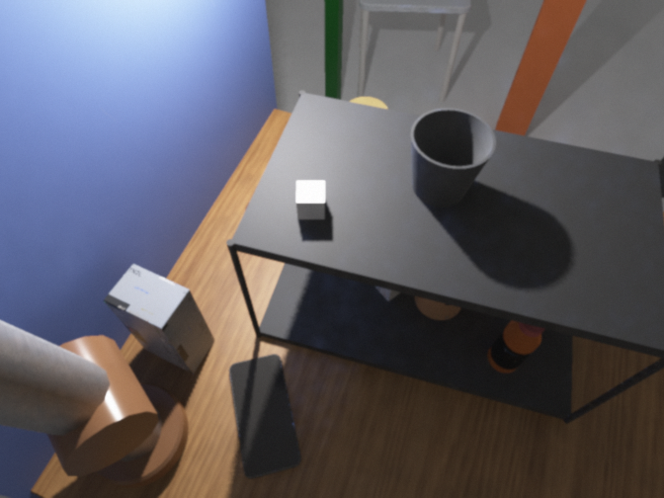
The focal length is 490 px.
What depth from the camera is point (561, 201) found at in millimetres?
566

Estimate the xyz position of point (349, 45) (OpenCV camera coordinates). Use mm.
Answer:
(89, -1037, 2484)

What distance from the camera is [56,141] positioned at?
1.641 feet

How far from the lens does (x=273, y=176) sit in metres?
0.584

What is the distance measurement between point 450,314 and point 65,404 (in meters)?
0.510

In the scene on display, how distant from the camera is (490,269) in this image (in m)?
0.516

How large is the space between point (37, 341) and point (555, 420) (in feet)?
2.125

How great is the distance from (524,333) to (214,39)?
603 mm

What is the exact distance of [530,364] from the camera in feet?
2.335

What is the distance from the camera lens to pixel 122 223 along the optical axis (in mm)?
646

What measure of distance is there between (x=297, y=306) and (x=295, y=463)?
22.6 cm

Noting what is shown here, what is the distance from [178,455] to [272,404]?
0.137m

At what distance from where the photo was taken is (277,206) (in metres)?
0.560

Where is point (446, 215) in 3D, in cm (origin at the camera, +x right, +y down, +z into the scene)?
(13.0, -3.8, 55.4)

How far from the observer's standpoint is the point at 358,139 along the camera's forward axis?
61.8 centimetres

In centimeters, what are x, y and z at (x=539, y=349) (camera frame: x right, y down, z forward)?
(30.8, 14.9, 72.4)

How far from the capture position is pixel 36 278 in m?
0.529
